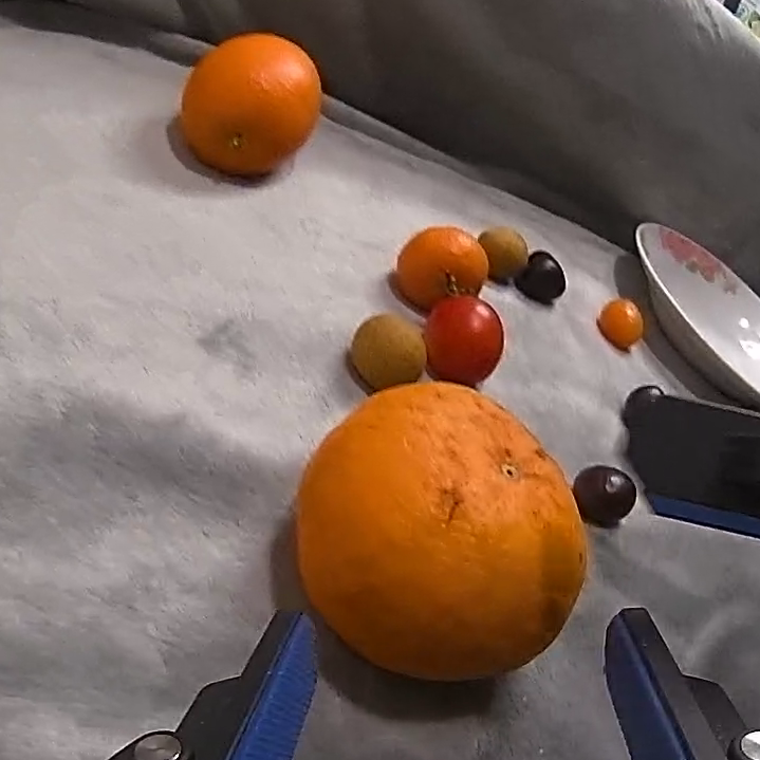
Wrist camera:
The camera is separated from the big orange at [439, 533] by 13 cm.
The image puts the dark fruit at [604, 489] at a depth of 23 cm.
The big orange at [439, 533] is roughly 6 cm across.
